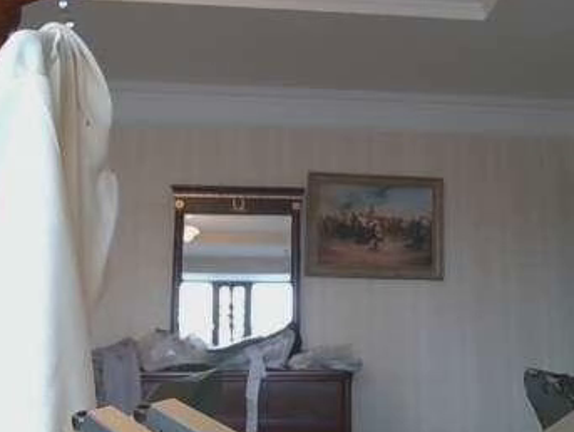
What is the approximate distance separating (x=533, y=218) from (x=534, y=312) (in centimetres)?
56.9

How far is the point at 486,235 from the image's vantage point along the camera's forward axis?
388.0cm

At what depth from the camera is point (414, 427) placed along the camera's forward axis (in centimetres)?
361.5

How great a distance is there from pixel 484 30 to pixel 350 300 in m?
1.627

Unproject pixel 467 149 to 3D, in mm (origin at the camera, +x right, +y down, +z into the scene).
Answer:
(1113, -405, 3984)

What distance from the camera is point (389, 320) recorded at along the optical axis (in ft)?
12.315

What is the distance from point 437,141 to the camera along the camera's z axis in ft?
13.077

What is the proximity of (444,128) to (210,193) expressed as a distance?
4.831ft

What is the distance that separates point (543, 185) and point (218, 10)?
221.7 cm

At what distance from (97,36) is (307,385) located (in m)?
2.001

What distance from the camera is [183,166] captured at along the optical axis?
3.885m

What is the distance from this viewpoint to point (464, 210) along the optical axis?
3906 mm

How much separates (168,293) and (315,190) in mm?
1026

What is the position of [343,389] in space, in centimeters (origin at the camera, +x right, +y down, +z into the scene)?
(28.2, 84.8, 319.5)

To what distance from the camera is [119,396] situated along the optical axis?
3094 mm

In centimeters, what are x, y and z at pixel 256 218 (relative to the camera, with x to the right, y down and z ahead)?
(-16.4, 1.7, 380.8)

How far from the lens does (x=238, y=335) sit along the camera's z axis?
143.99 inches

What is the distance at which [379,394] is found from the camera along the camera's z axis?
12.021 ft
